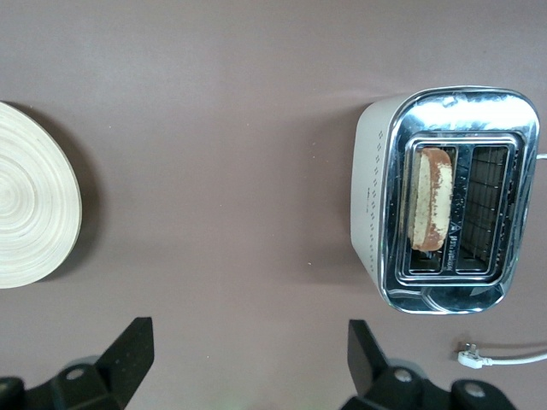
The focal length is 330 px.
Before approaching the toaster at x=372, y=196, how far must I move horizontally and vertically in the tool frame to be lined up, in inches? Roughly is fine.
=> right: 5 in, then up: 2 in
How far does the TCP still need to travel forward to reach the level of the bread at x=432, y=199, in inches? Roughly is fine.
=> 7 in
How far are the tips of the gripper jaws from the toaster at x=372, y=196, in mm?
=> 266 mm
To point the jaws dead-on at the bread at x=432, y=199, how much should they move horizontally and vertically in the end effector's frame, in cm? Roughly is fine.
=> right: 17 cm, then up: 5 cm
